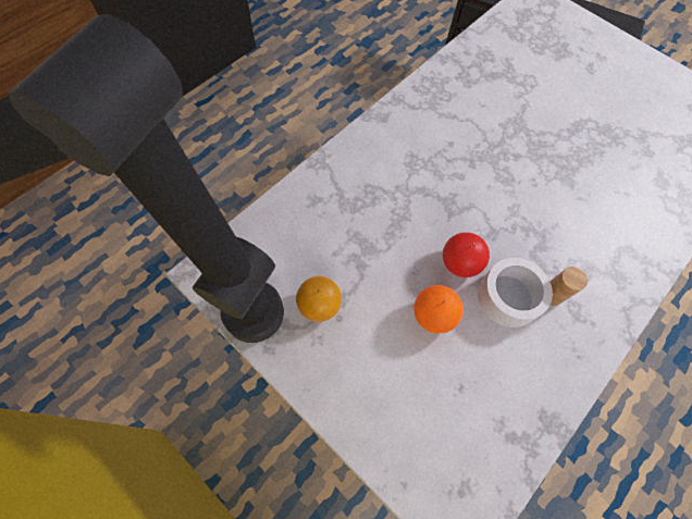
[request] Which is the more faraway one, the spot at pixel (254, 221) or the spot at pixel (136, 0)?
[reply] spot at pixel (136, 0)
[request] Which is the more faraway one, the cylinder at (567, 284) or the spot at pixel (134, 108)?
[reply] cylinder at (567, 284)
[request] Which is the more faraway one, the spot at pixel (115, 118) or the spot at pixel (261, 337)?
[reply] spot at pixel (261, 337)
